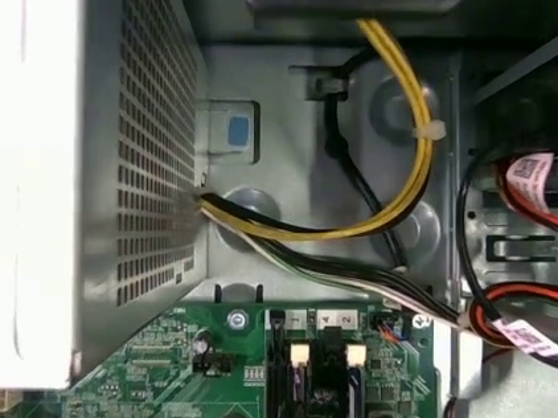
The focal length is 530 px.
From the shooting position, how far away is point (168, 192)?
0.440 feet

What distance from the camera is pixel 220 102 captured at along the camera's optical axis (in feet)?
0.735

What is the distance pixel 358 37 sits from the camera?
214mm

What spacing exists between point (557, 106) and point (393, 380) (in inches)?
4.69

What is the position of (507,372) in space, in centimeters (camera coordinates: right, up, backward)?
(10.0, -7.1, -22.8)

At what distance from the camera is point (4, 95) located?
0.225 ft

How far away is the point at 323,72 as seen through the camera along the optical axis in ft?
0.738

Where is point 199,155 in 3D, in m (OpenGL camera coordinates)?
(-0.029, 0.020, -0.193)

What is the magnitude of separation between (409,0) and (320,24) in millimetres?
135

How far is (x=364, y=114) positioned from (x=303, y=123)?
1.04 inches

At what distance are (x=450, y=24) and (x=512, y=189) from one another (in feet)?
0.232

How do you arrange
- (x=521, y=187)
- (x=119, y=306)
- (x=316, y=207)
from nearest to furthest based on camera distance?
(x=119, y=306) → (x=521, y=187) → (x=316, y=207)

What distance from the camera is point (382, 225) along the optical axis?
169 millimetres

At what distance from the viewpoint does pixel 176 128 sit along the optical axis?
148 mm

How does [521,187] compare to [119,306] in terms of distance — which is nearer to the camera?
[119,306]

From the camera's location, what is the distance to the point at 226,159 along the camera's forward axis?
0.223 metres

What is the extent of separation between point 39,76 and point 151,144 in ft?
0.150

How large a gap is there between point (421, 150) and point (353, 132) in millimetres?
76

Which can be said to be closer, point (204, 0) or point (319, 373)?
point (204, 0)

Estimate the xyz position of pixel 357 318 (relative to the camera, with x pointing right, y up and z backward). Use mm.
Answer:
(32, -44, -211)

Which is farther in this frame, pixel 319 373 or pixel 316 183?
pixel 316 183

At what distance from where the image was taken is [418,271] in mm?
221

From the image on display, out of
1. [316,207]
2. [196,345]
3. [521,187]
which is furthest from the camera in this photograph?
[316,207]
